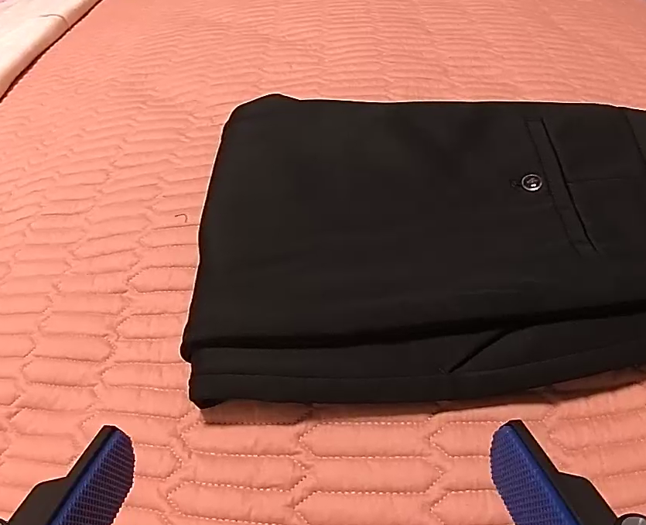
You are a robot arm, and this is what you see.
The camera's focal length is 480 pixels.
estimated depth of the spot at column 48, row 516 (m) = 0.068
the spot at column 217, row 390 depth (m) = 0.223
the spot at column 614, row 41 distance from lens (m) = 0.498
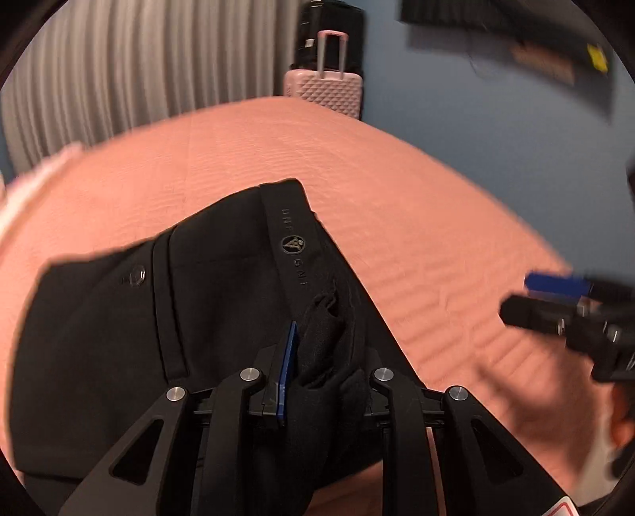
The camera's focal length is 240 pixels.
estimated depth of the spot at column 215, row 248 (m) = 0.197
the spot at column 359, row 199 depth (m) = 0.348
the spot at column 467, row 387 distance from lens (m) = 0.158
